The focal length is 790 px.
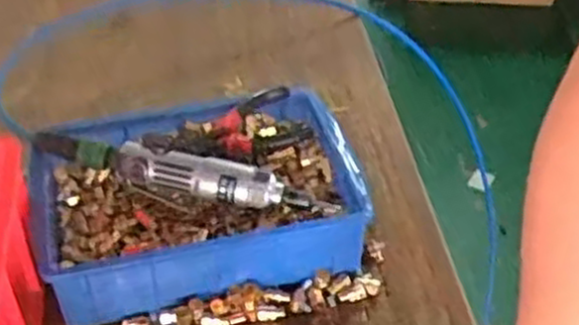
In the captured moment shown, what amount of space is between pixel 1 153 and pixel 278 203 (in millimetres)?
241

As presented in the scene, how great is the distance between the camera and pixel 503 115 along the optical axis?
6.287 ft

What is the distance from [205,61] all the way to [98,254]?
13.44 inches

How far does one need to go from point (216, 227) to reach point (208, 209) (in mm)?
20

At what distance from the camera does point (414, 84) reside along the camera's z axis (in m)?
1.779

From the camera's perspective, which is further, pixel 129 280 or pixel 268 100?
pixel 268 100

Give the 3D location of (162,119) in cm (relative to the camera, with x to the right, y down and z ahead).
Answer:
(-12.7, -4.3, 78.8)

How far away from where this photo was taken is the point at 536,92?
77.73 inches

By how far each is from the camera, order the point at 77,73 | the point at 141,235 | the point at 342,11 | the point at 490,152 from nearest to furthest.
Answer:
the point at 141,235 → the point at 77,73 → the point at 342,11 → the point at 490,152

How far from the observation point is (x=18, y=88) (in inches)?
36.24

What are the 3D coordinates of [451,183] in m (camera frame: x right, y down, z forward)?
(0.389, 0.051, 1.901)

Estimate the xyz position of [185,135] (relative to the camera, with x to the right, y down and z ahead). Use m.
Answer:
(-0.104, -0.027, 0.791)

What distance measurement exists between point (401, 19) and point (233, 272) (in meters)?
1.751

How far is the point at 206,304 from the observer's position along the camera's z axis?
693mm

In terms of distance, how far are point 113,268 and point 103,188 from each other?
12.4 centimetres

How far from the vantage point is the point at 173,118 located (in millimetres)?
791

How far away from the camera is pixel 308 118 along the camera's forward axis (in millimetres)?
801

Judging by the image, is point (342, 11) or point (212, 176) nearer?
point (212, 176)

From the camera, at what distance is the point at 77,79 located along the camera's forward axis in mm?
940

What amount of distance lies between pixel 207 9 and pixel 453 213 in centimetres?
110.6

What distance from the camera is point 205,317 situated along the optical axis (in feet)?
2.263

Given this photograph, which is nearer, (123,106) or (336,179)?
(336,179)

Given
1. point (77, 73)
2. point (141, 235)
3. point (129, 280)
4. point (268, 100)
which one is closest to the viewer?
point (129, 280)
